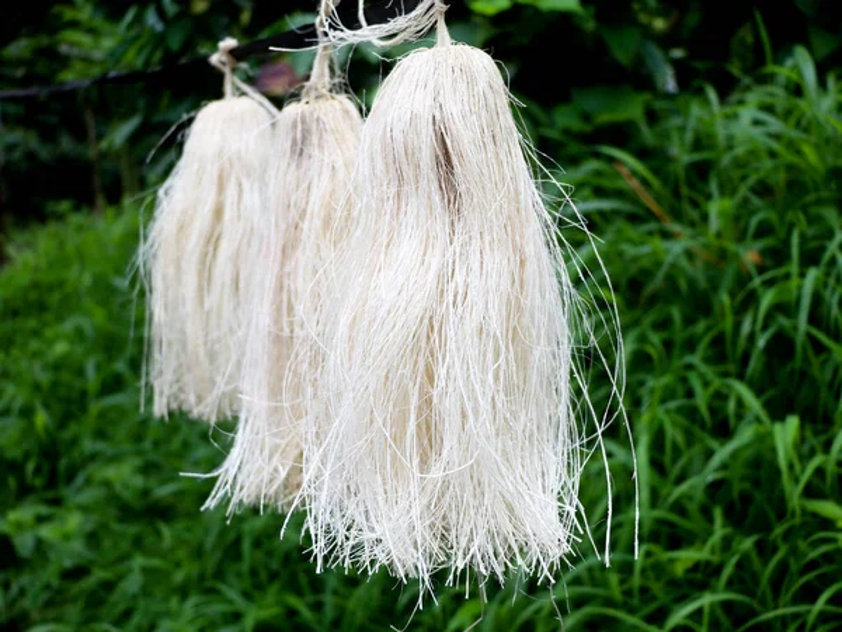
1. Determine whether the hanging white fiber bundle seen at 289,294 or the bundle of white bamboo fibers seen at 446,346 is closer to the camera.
the bundle of white bamboo fibers
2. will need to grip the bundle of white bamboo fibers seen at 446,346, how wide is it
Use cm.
~15.3 cm
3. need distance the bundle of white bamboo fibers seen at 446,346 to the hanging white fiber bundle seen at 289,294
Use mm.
~170 mm
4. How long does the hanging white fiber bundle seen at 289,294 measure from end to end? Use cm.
~30.5 cm
